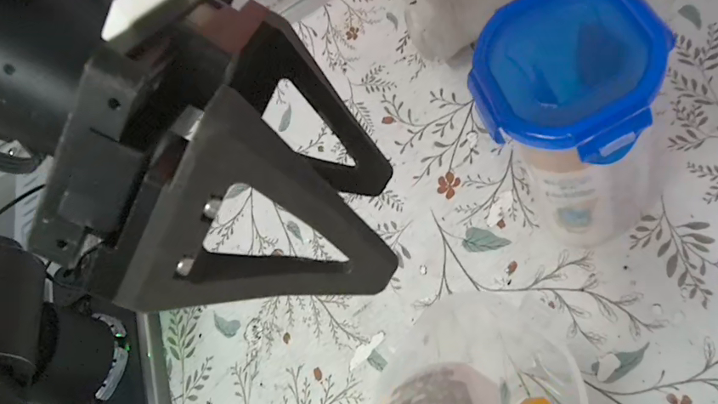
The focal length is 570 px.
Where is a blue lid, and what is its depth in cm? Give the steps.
Pixel: (572, 53)
Edge pixels: (476, 44), (661, 83)
Span in pixels = √((661 − 476)² + (83 − 44)²) = 189 px
Physical span ≈ 8.4 cm
Distance = focal length × physical span / span in pixels = 570 × 8.4 / 189 = 25.3 cm
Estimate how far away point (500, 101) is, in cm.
25.8
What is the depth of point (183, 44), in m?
0.17
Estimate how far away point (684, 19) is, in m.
0.41
